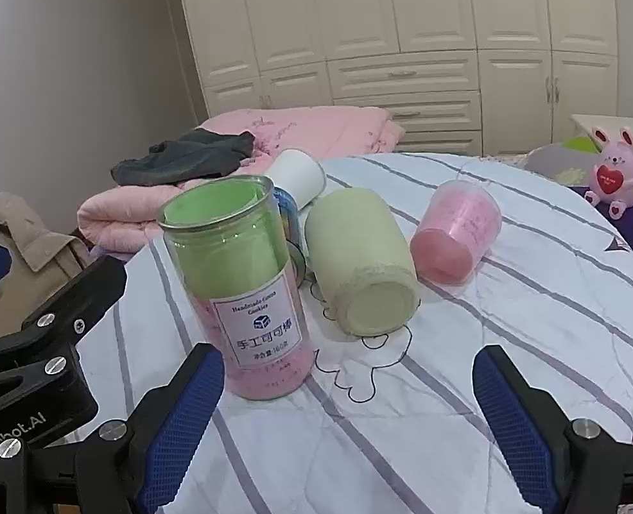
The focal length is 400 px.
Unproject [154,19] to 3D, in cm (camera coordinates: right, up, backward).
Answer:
(-149.8, 210.1, -287.7)

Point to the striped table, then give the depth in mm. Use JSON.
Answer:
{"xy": [418, 450], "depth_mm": 191}

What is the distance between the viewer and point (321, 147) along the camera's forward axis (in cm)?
122.5

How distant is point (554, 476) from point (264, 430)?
19.2 centimetres

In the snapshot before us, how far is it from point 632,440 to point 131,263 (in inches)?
19.84

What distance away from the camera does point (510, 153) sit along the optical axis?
1.888 m

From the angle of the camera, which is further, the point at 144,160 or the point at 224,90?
the point at 224,90

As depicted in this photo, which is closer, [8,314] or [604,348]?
[604,348]

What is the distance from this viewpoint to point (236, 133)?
1420 millimetres

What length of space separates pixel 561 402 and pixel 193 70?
3947mm

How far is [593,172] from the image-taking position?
23.30 inches

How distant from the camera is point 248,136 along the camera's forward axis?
1288mm

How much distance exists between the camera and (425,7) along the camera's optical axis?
1600 millimetres

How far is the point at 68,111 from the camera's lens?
2.233m

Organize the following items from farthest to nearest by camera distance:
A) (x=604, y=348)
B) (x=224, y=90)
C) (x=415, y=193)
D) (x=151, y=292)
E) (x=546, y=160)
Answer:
(x=224, y=90)
(x=546, y=160)
(x=415, y=193)
(x=151, y=292)
(x=604, y=348)

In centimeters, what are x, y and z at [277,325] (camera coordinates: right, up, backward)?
(-2.2, -3.8, -22.0)

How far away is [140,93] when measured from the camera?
9.513 feet

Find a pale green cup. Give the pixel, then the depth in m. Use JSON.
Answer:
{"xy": [364, 261], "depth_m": 0.253}

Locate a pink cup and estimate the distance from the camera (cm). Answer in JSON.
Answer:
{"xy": [457, 232], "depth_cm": 28.1}
